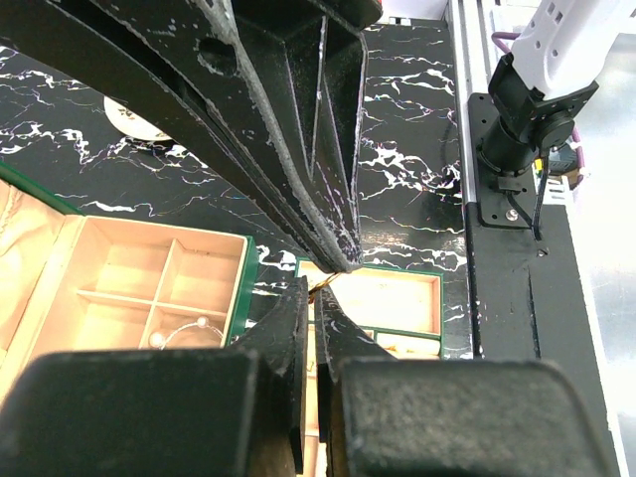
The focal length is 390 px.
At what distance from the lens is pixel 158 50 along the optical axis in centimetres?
8.2

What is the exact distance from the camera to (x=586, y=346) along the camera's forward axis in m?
0.40

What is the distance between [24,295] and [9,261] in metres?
0.04

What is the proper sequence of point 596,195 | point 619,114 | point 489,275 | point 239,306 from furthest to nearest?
1. point 619,114
2. point 596,195
3. point 489,275
4. point 239,306

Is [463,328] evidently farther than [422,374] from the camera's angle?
Yes

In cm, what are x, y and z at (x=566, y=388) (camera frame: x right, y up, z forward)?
(2.1, -1.2, 3.2)

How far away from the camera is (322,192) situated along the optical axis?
119 mm

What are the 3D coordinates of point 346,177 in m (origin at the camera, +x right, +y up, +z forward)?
(0.009, 0.022, 0.135)

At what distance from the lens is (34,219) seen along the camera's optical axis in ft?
1.14

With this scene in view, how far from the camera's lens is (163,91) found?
94mm

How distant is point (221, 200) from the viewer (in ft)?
1.51

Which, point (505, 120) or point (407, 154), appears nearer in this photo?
point (505, 120)

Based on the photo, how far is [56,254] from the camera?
36.7 centimetres

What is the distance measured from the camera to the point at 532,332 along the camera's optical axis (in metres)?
0.40

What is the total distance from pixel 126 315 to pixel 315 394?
36.7 centimetres

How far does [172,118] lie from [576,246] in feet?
1.57

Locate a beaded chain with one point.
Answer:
(203,322)

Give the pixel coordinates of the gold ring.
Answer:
[320, 287]

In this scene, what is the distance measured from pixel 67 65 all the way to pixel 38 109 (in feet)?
1.78
